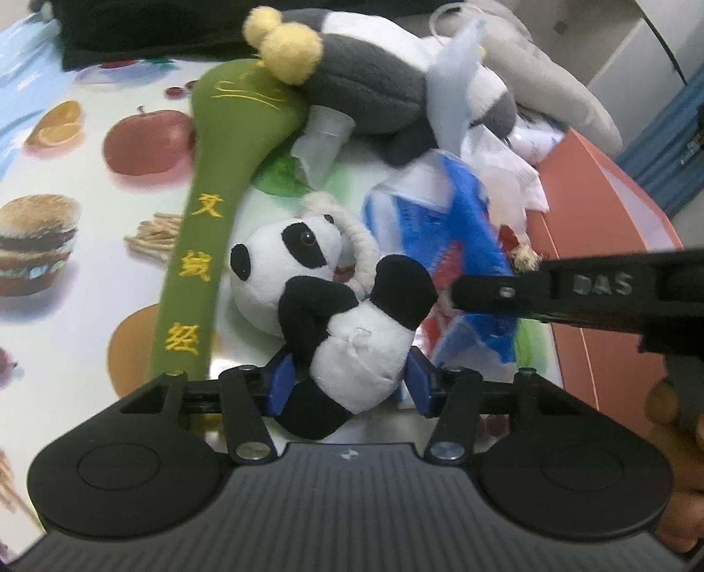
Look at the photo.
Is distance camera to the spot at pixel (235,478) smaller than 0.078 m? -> Yes
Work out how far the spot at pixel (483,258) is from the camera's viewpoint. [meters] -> 0.159 m
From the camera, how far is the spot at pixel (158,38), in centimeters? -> 25.5 cm
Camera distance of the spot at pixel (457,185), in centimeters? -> 16.8 cm
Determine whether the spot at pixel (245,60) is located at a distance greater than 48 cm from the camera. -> No
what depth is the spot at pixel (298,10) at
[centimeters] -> 24.8 cm
